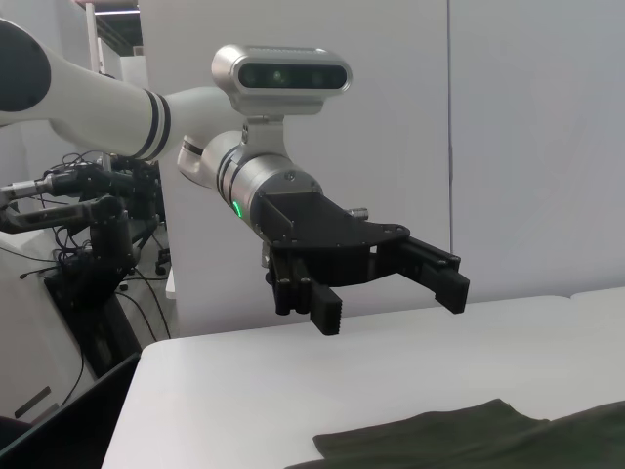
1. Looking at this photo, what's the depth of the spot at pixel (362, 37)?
0.763 m
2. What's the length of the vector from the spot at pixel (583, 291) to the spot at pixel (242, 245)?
0.513 m
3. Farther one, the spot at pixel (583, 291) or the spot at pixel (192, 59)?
the spot at pixel (583, 291)
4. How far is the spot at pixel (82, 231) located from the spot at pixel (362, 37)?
1.034 m
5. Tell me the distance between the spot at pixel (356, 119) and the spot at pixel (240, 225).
0.213 m
